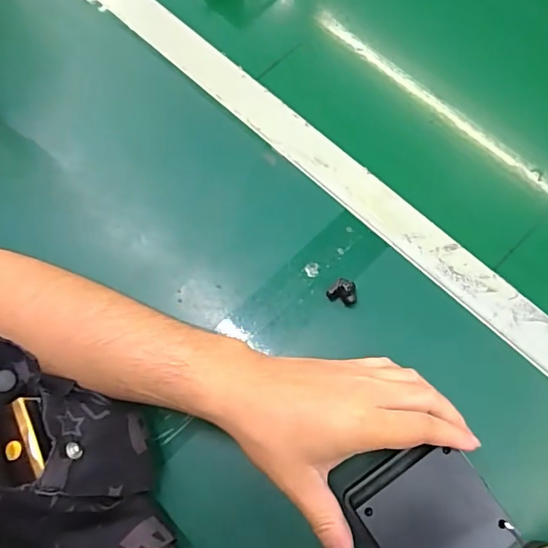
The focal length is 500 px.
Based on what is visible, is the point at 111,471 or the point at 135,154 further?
the point at 135,154

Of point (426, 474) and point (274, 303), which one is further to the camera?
point (274, 303)

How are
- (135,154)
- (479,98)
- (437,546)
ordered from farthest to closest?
1. (479,98)
2. (135,154)
3. (437,546)

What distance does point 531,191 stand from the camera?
33.98 inches

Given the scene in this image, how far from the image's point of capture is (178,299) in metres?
0.444

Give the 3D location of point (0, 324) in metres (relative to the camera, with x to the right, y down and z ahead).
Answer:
(-0.176, 0.034, 0.353)

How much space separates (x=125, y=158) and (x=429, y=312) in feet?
1.067

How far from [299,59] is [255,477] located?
1193mm

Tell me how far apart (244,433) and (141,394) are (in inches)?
3.03

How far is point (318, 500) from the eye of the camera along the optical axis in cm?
31.6

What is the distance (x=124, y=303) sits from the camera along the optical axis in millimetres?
376

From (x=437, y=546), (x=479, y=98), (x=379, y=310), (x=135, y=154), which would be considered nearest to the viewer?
(x=437, y=546)

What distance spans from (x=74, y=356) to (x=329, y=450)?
0.183m

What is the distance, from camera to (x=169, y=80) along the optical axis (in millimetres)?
520

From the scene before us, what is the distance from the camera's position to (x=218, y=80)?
1.690ft

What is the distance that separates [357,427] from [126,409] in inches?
6.79

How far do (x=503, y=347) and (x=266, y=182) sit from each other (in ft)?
0.842

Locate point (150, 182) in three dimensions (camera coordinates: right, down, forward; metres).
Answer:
(-0.114, -0.086, 0.500)

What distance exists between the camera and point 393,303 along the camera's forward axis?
16.36 inches

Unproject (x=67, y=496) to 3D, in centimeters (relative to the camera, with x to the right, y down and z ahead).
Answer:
(-12.0, 13.2, 30.9)

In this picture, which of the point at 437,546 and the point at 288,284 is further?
the point at 288,284

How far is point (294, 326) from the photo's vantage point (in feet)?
1.383

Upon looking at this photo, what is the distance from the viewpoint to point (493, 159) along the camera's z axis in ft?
2.966
